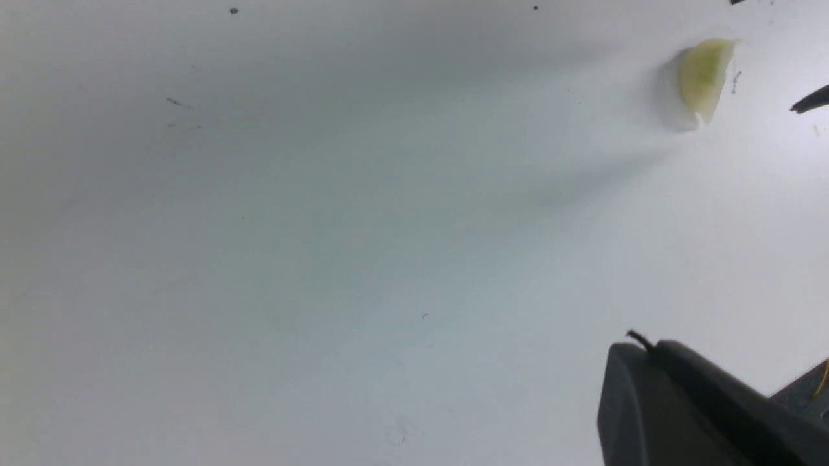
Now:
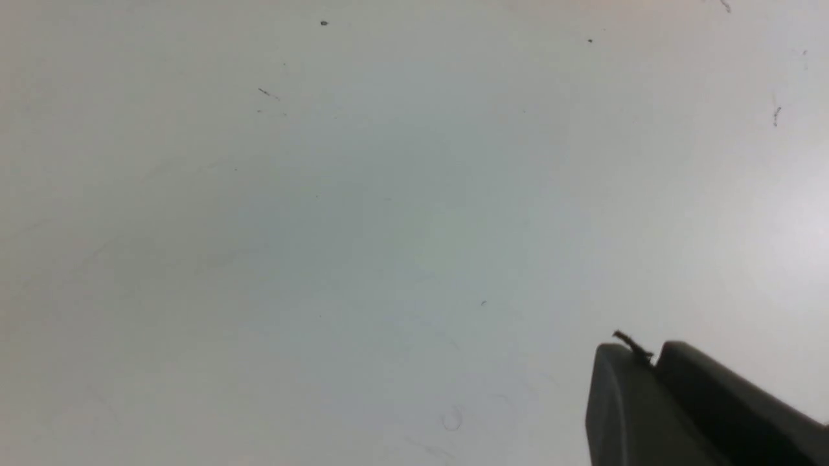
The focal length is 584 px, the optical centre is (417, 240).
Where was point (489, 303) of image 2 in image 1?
[428, 317]
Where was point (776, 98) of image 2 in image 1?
[733, 62]
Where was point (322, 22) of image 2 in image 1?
[232, 9]
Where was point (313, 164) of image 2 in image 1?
[235, 183]
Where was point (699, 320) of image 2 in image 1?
[637, 313]
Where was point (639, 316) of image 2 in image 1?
[578, 316]
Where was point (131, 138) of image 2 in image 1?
[34, 171]
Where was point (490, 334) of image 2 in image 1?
[429, 348]
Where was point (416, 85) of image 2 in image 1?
[341, 80]
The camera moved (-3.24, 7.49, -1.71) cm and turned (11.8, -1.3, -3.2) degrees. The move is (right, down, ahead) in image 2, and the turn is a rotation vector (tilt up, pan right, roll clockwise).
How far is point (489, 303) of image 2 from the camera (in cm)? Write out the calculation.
Match in image 1: (428, 317)
Lens distortion: small
Without the rotation = (428, 317) rotated by (-11.8, 1.3, 3.2) degrees = (434, 446)
Shift in y = 446 - 303 = 143 px
Pixels from centre = 446 - 240 = 206 px
Depth = (focal length × move down - pixels from centre × move ahead) / shift = (584 × 7.49 - 206 × (-1.71)) / 143 = (4374.16 - (-352.26)) / 143 = 4726.42 / 143 = 33.1 cm
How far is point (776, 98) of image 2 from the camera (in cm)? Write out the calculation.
Match in image 1: (733, 62)
Lens distortion: small
Without the rotation = (733, 62) rotated by (-11.8, 1.3, 3.2) degrees = (744, 203)
Shift in y = 203 - 98 = 105 px
Pixels from centre = 203 - 240 = -37 px
Depth = (focal length × move down - pixels from centre × move ahead) / shift = (584 × 7.49 - (-37) × (-1.71)) / 105 = (4374.16 - 63.27) / 105 = 4310.89 / 105 = 41.1 cm
